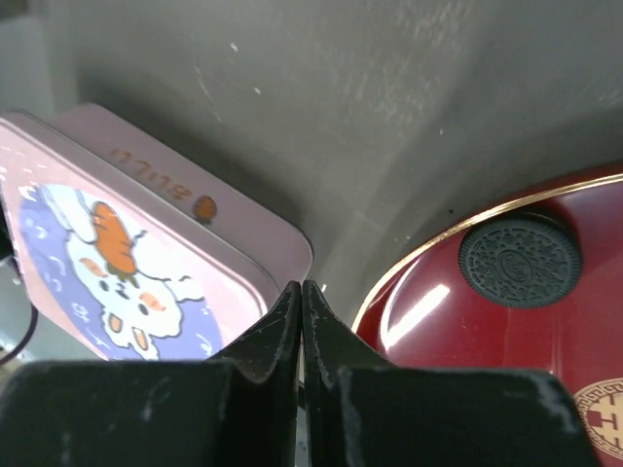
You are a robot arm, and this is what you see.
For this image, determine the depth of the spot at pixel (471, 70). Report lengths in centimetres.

roughly 13.5 cm

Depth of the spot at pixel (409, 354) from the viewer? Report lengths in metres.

roughly 0.233 m

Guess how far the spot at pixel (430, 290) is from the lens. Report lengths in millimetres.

roughly 195 mm

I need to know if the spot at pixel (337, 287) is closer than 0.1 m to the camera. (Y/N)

N

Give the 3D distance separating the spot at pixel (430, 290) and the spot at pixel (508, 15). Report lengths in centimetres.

roughly 12.3 cm

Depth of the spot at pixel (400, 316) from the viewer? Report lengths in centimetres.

roughly 21.6 cm

